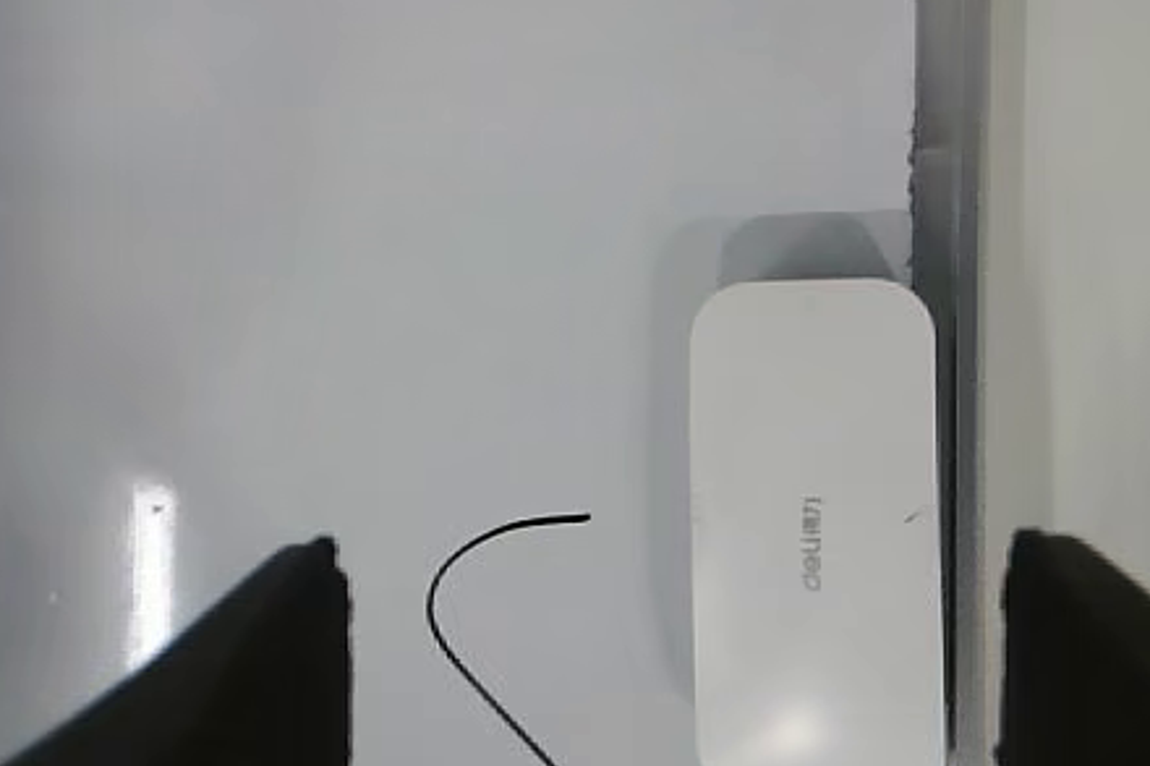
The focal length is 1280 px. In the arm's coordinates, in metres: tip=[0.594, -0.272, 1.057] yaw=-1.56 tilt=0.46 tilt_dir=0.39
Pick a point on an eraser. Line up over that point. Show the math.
Eraser: at (816, 545)
Going straight down, the gripper lands at: (801, 444)
Error right in the image ≈ 0.004 m
Error up in the image ≈ -0.027 m
Image right, in the arm's axes = (cos(yaw), sin(yaw)) = (cos(-1.56), sin(-1.56)) = (0.011, -1.000)
Image up, in the arm's axes = (-sin(yaw), cos(yaw)) = (1.000, 0.011)
Move = error right × image right + error up × image up = 0.004 × (0.011, -1.000) + (-0.027) × (1.000, 0.011) = (-0.027, -0.004) m
Target = tip + move = (0.594, -0.272) + (-0.027, -0.004) = (0.567, -0.276) m
Length of the move = √((-0.027)² + (-0.004)²) = 0.027 m
Already lined up (within 0.02 m)? 0.027 ≥ 0.02, so no
